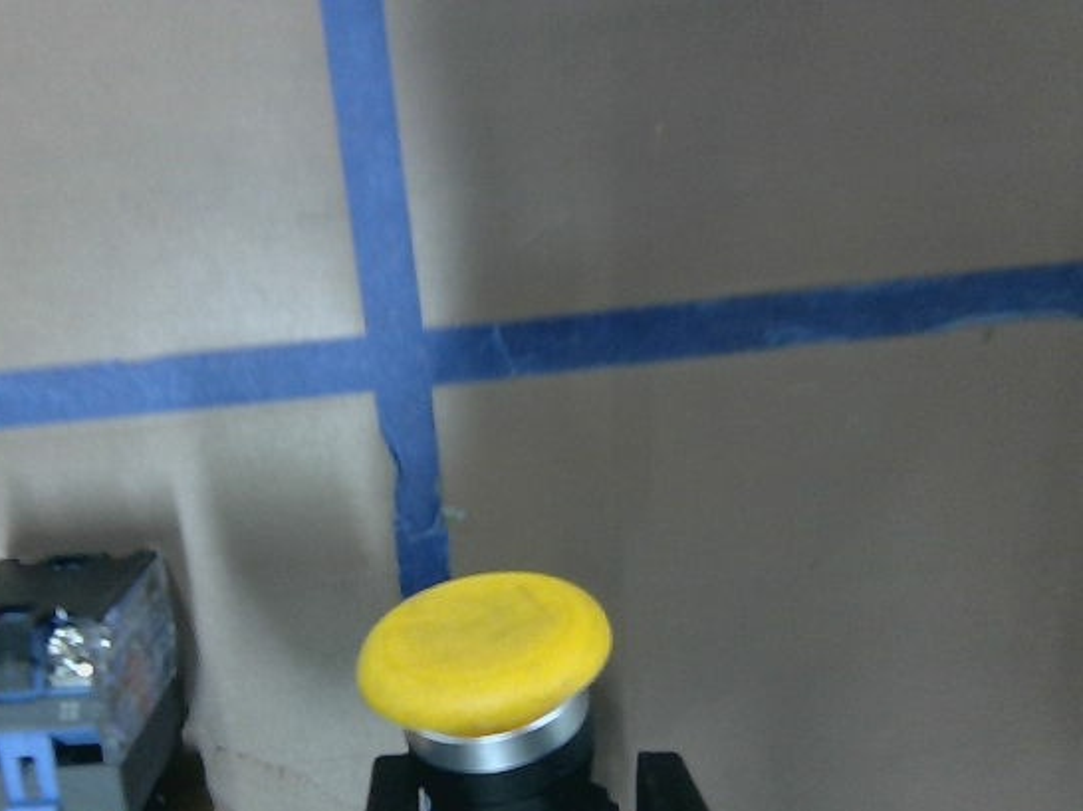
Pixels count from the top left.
is the yellow button near (481, 653) over 6 centimetres wide
Yes or no? no
